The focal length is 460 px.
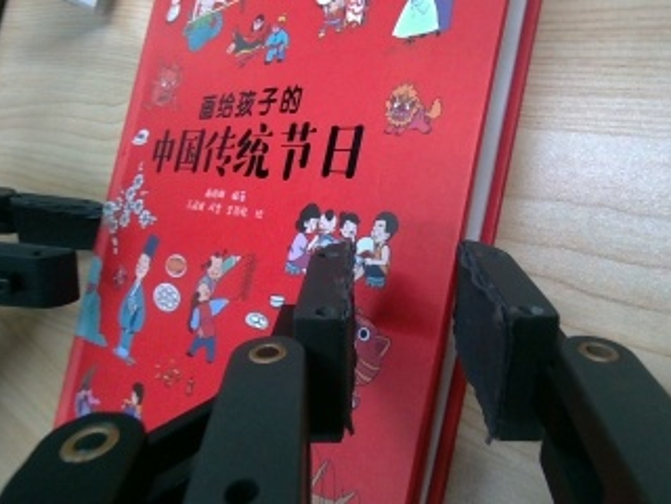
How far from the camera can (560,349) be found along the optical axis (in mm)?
68

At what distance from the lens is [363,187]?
13.2 centimetres

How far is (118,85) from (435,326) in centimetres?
24.3

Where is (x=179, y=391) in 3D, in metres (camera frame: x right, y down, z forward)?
(-0.058, 0.052, 0.175)

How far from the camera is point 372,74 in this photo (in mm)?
138

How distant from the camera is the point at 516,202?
129 mm

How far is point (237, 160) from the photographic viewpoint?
0.18 meters

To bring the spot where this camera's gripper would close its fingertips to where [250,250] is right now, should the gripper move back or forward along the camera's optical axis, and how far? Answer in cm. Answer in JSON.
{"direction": "forward", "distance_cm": 5.6}

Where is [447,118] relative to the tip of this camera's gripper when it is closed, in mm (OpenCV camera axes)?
(11, -42, 2)

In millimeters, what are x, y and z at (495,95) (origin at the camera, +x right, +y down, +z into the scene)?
(39, -38, 107)

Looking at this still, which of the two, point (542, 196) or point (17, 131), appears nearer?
point (542, 196)

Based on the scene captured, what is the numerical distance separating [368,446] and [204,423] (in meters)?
0.06

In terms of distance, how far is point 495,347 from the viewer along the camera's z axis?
74 millimetres

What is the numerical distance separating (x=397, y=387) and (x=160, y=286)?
12.1cm

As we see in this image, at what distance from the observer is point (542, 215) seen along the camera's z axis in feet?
0.41

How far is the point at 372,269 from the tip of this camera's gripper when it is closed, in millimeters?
14

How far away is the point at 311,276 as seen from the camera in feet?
0.29

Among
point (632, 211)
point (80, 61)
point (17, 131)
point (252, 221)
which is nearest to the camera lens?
point (632, 211)

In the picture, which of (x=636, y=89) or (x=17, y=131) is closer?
(x=636, y=89)

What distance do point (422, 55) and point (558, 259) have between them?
0.07 meters

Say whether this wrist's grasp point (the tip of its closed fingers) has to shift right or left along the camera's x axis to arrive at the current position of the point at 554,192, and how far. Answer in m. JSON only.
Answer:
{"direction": "right", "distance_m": 0.045}

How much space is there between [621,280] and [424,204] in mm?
54

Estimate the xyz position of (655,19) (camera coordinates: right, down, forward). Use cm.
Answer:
(8.5, -6.2, 11.4)

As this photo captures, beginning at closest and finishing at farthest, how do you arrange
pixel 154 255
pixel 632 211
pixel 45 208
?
pixel 632 211
pixel 154 255
pixel 45 208

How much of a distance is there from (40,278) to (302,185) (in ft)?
0.39

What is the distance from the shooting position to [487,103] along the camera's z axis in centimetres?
10.5

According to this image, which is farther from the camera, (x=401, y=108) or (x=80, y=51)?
(x=80, y=51)
